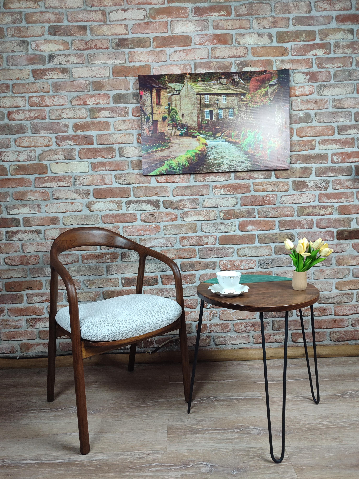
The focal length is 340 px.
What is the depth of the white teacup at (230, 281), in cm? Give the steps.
Edges: (215, 274), (241, 274)
True span ≈ 10.4 cm
Span in pixels = 241 − 215 = 26 px
Depth = focal length × true span ÷ span in pixels = 340 × 10.4 ÷ 26 = 136.0 cm
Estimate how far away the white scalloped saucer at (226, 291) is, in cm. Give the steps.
Edges: (208, 289), (249, 288)
True span ≈ 16.6 cm
Span in pixels = √((249 − 208)² + (289 − 288)²) = 41 px
Depth = focal length × true span ÷ span in pixels = 340 × 16.6 ÷ 41 = 137.7 cm
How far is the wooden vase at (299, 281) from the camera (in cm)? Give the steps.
Edges: (299, 271), (299, 290)
True span ≈ 7.9 cm
Span in pixels = 290 − 271 = 19 px
Depth = focal length × true span ÷ span in pixels = 340 × 7.9 ÷ 19 = 141.4 cm
